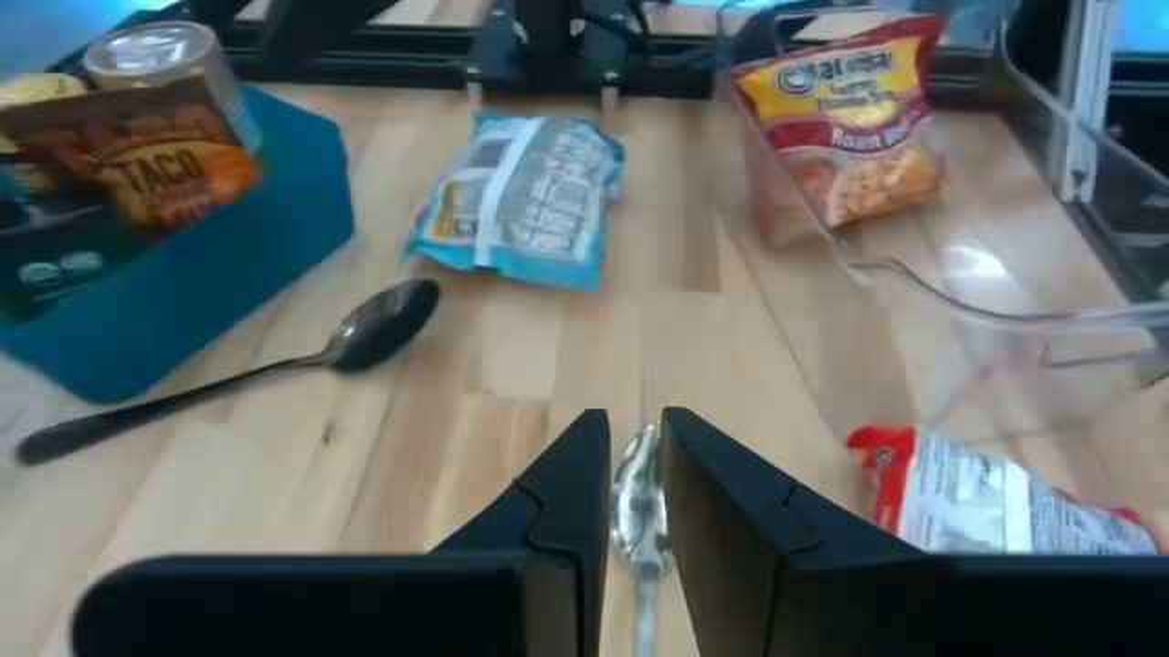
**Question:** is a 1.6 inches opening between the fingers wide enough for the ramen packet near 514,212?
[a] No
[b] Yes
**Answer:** [a]

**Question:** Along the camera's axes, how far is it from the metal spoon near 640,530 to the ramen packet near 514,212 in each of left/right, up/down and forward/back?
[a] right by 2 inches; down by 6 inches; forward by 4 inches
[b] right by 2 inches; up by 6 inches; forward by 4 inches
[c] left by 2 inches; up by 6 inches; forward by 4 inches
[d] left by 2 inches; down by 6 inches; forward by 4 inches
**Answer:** [c]

